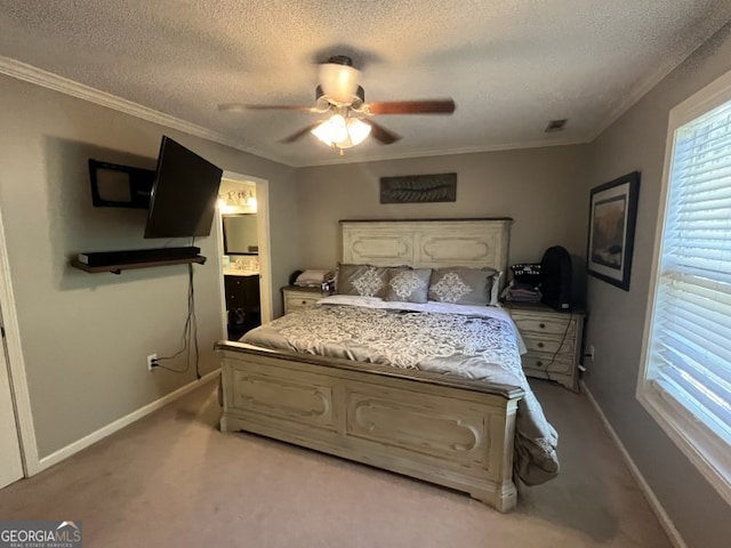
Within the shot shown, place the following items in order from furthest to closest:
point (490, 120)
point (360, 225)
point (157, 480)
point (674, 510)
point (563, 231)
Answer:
point (360, 225) > point (563, 231) > point (490, 120) > point (157, 480) > point (674, 510)

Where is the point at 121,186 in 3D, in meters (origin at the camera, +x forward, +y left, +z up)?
(2.42, 1.71, 0.61)

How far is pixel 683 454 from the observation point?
1.55 m

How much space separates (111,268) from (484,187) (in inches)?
135

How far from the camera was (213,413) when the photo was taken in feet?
8.99

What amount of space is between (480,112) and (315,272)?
260 cm

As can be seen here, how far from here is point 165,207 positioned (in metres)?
2.29

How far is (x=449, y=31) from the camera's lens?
5.13 ft

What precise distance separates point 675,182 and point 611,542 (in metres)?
1.80

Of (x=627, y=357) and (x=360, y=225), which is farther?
(x=360, y=225)

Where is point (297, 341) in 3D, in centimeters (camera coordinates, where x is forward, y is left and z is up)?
(232, 46, -46)

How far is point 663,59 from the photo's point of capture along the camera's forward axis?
180cm

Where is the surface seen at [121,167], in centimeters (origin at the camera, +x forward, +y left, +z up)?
(238, 169, 74)

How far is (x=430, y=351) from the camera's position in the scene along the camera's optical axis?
7.09 feet

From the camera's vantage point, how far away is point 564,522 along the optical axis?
1724 millimetres

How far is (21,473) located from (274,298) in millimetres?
2533

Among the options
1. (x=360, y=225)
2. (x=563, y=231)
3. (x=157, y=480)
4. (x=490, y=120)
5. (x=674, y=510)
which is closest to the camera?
(x=674, y=510)

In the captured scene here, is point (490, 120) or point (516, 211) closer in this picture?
point (490, 120)

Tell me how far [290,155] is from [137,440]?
312cm

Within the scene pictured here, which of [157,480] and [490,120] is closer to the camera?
[157,480]

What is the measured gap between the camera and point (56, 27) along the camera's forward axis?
1.55 metres

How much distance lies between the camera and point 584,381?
3086 millimetres

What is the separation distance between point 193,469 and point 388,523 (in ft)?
4.04
